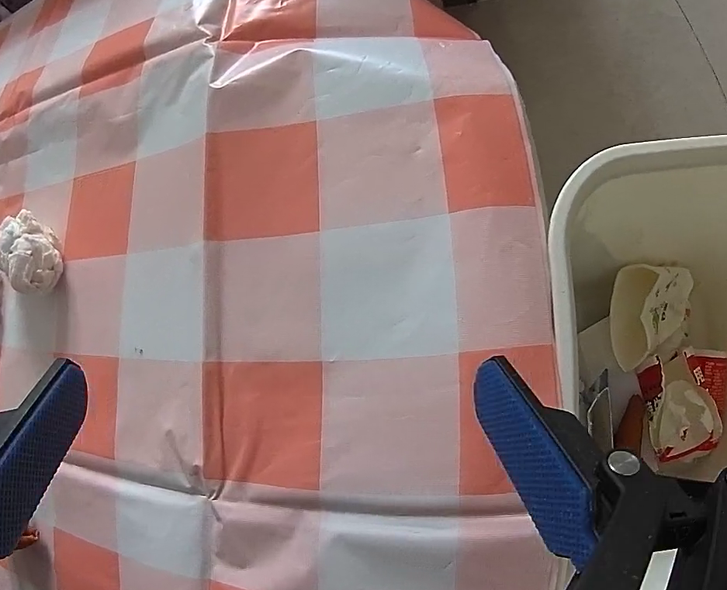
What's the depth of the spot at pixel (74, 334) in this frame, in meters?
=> The spot at pixel (74, 334) sits about 0.235 m away.
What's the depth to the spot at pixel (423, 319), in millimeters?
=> I'd say 189 mm.
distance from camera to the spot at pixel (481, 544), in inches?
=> It's about 6.5 in away.
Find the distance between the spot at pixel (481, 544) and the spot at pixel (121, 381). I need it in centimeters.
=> They're about 18.6 cm apart.
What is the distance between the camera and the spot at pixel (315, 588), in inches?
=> Looks like 7.1 in.
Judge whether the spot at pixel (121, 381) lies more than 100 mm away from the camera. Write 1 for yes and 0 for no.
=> 1
